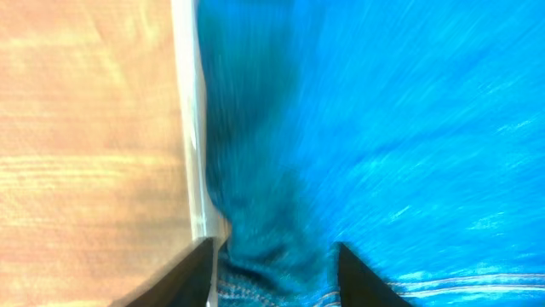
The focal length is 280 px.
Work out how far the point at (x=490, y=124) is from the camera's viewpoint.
Depth: 16.0 cm.

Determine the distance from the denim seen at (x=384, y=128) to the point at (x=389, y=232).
Around 6.5 cm.

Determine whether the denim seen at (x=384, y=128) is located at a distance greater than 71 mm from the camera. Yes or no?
yes

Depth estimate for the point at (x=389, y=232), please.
Close to 17.2 cm.

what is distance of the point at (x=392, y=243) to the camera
The camera is 17.2 cm from the point at (x=392, y=243).

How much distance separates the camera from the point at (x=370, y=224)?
Roughly 17.2 cm.

